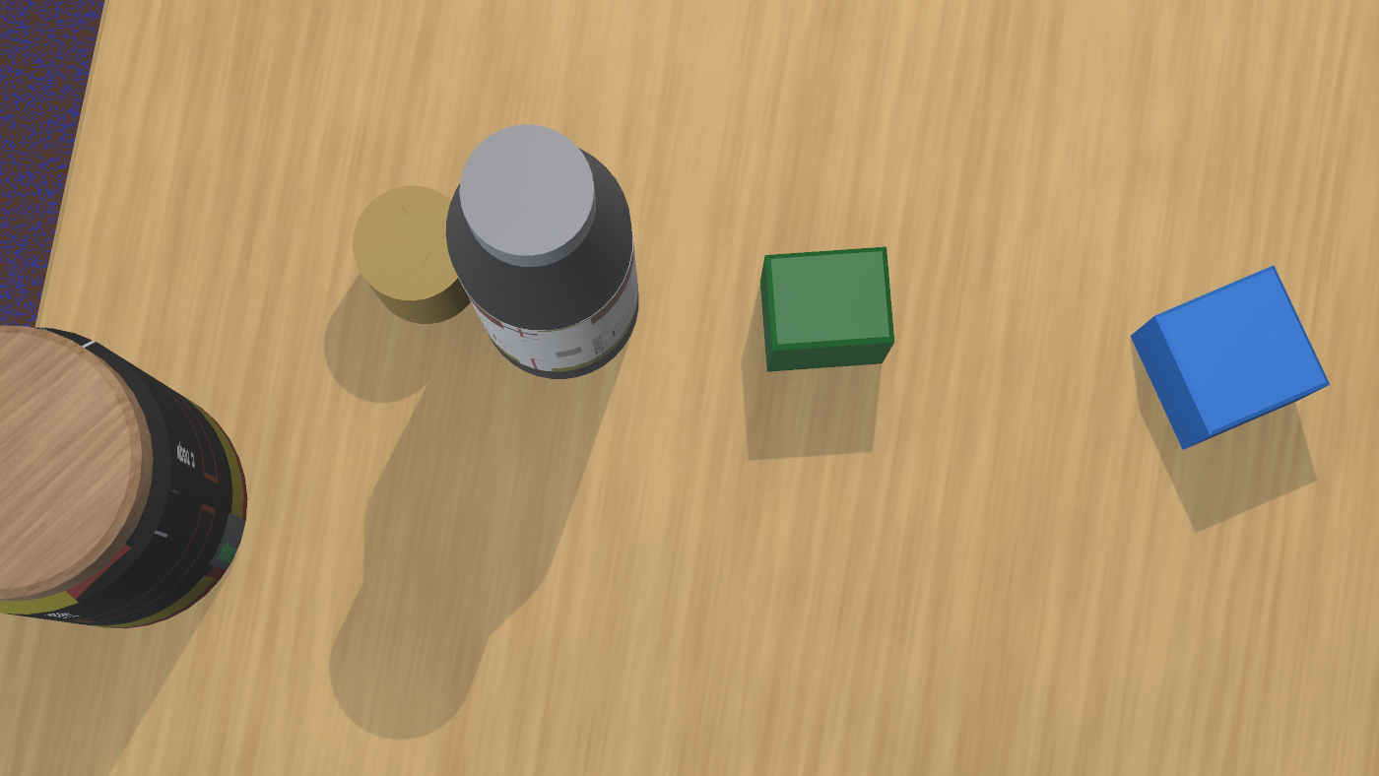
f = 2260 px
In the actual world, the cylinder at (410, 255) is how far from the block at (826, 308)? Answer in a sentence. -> It comes to 0.112 m.
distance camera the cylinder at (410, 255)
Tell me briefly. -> 0.604 m from the camera.
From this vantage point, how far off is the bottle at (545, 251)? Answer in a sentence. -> The depth is 0.501 m.
